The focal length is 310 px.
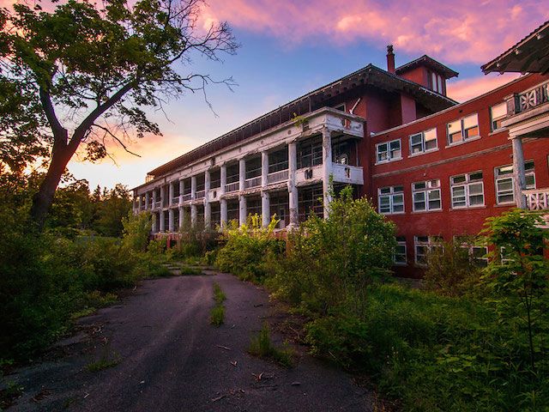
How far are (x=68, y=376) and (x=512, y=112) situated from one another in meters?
15.7

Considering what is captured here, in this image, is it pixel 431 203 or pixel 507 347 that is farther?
pixel 431 203

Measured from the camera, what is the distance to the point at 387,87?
22.8 meters

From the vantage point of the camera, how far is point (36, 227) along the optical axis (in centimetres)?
729

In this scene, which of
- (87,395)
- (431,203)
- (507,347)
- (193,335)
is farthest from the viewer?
(431,203)

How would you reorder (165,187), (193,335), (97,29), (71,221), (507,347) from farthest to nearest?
1. (165,187)
2. (71,221)
3. (97,29)
4. (193,335)
5. (507,347)

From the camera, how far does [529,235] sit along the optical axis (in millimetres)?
4516

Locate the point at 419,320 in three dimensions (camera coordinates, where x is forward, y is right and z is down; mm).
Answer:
(7043, 3234, 2562)

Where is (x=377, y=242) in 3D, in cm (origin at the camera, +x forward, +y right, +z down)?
(1636, 537, 189)

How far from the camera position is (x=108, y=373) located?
5.33 m

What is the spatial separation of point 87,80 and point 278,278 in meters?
9.34

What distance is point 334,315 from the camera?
6.73 metres

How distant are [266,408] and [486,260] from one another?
13.8 m

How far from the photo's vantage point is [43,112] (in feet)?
33.9

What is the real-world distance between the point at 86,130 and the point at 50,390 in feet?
27.6

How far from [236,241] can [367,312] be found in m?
12.8

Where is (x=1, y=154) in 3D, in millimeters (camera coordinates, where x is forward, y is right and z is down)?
(9281, -8055, -1505)

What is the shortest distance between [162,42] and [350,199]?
866 centimetres

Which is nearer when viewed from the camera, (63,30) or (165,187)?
(63,30)

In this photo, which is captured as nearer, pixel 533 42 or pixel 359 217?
pixel 359 217

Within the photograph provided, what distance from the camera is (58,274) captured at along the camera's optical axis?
6.86m

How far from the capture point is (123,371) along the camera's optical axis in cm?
542

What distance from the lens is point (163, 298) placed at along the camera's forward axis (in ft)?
38.6
